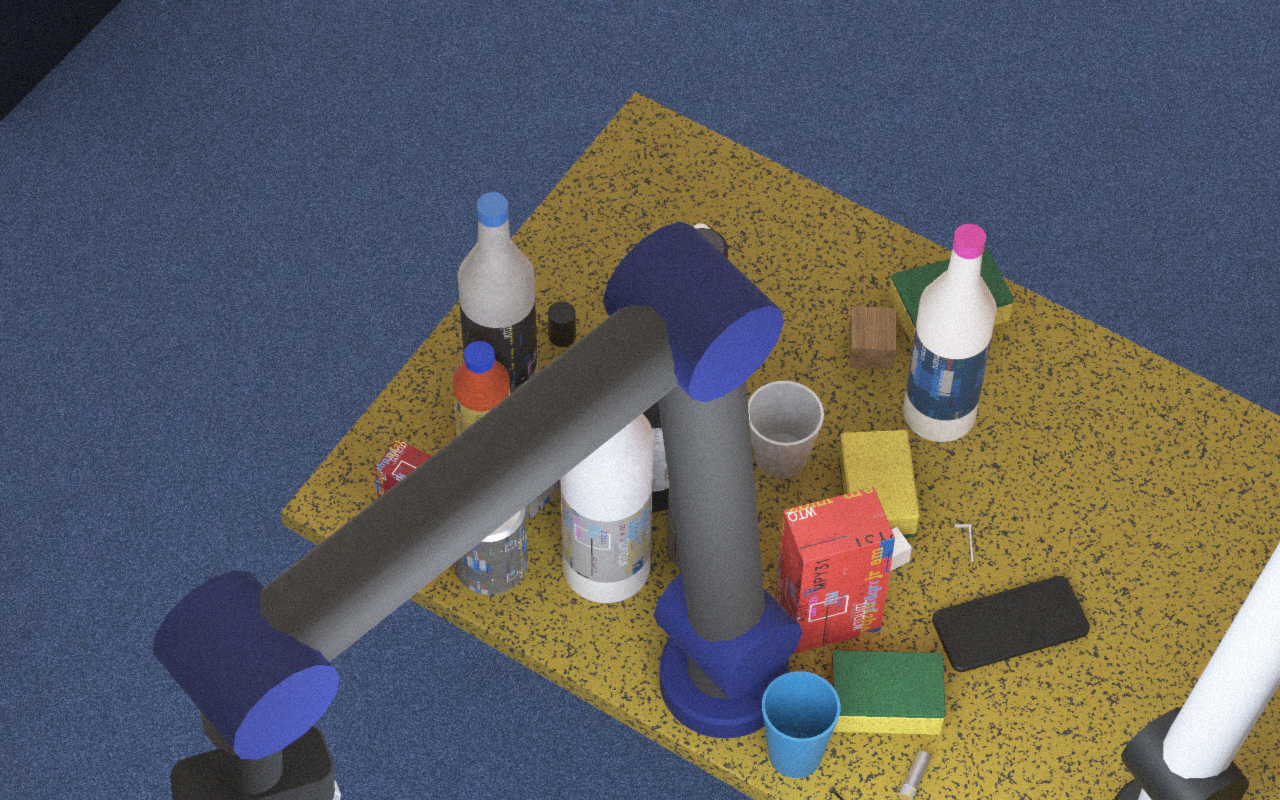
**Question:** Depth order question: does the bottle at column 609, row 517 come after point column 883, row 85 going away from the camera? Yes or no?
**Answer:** no

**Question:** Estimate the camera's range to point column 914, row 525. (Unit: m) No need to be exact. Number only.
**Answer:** 2.9

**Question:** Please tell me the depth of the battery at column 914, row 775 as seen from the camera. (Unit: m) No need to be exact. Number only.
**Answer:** 2.7

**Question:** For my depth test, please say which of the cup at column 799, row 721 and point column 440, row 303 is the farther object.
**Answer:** point column 440, row 303

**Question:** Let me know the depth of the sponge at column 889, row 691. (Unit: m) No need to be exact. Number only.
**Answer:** 2.8

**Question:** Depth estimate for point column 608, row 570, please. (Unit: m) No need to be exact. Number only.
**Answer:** 2.8

